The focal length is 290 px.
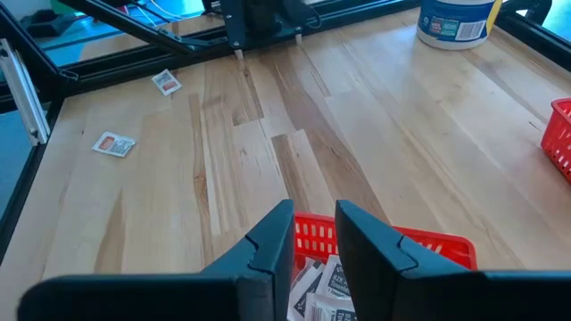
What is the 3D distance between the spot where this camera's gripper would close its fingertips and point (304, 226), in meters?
0.139

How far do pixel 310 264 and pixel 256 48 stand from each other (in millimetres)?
393

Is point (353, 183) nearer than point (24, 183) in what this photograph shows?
Yes

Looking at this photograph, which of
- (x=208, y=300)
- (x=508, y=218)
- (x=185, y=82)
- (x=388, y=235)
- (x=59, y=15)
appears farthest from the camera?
(x=59, y=15)

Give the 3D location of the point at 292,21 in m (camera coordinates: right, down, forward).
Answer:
(0.000, -0.240, 0.498)

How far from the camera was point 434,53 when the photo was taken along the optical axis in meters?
0.446

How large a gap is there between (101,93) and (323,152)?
40.5cm

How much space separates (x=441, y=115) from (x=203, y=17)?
1.695 ft

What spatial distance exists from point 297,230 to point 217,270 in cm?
19.5

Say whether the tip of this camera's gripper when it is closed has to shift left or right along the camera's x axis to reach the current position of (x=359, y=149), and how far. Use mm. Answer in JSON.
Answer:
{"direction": "right", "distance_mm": 71}

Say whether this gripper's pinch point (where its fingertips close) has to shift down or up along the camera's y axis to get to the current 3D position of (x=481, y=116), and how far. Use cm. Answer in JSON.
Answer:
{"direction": "up", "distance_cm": 7.3}

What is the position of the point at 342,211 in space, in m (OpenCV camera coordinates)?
(0.016, 0.017, 0.094)

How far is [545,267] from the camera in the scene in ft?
0.805

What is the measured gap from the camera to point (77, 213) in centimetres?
33.7

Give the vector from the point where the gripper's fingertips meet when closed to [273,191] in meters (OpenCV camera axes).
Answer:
(-0.031, 0.016, 0.216)

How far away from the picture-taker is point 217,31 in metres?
0.535

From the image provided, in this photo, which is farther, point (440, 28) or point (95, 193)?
point (440, 28)

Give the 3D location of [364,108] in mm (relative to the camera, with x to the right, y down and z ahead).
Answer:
(98, -70, 389)

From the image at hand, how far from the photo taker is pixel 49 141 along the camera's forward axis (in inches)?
16.76

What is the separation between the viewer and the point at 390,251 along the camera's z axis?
66 millimetres

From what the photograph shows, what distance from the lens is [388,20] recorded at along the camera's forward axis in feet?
1.707

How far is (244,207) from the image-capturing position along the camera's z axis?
31.7 centimetres

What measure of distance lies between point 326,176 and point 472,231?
5.94 inches

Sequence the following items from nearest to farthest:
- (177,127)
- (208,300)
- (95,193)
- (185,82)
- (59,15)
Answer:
(208,300), (95,193), (177,127), (185,82), (59,15)

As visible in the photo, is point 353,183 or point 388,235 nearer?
point 388,235

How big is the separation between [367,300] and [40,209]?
1.400ft

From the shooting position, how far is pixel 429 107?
14.77 inches
